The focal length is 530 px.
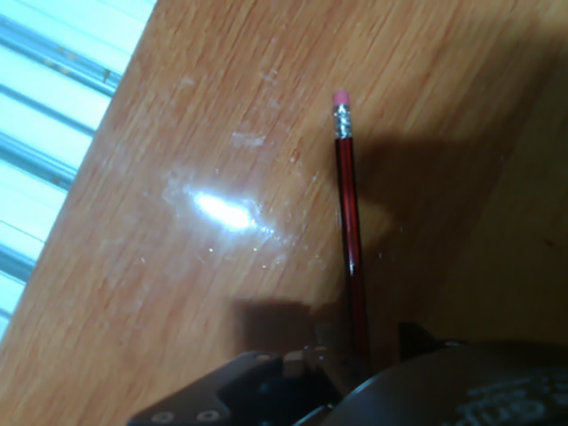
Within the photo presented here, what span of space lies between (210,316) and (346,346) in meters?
0.06

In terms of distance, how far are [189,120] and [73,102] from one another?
0.05 metres

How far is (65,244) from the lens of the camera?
234 mm

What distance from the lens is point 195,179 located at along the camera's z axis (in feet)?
0.76

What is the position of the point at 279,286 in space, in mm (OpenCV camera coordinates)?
(-2, 33, 235)

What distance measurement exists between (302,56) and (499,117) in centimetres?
8.8

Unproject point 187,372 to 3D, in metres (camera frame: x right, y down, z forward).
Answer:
(-0.043, 0.071, 0.236)

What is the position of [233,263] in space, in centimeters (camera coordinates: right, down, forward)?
(-2.2, 2.2, 23.4)

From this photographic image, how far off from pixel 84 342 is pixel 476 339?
17.2 cm

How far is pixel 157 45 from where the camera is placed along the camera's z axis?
230mm

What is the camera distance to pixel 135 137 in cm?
23.2

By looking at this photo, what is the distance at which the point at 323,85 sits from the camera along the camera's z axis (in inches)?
9.08

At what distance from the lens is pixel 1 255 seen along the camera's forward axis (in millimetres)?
236

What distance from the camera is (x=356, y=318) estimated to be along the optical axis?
232mm

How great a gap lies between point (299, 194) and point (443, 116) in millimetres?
70

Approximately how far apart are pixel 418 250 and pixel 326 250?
40 millimetres

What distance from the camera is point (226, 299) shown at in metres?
0.23

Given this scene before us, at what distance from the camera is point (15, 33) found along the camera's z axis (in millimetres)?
232
